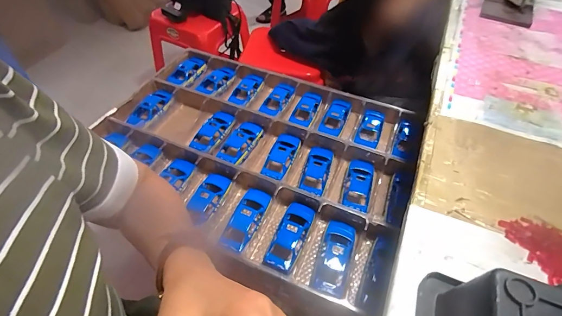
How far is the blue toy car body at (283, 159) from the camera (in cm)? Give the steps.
Opposite edges: (292, 135), (270, 177)
Physical span ≈ 9.3 cm
Span in the image = √((292 - 270)² + (177 - 135)²) = 47 px
Focal length ≈ 320 px
Distance = focal length × physical span / span in the image = 320 × 9.3 / 47 = 63.3 cm
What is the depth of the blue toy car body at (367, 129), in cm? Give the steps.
Opposite edges: (376, 110), (365, 146)
Physical span ≈ 8.0 cm
Span in the image = √((376 - 365)² + (146 - 110)²) = 38 px
Distance = focal length × physical span / span in the image = 320 × 8.0 / 38 = 67.4 cm
